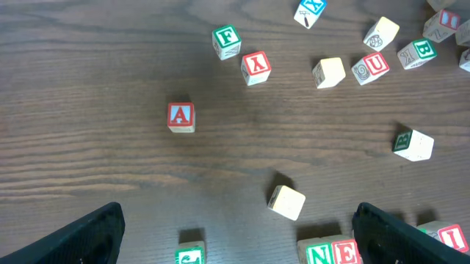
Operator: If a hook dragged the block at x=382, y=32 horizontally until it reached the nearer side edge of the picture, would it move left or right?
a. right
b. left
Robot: a
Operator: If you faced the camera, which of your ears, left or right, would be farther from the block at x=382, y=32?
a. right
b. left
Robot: a
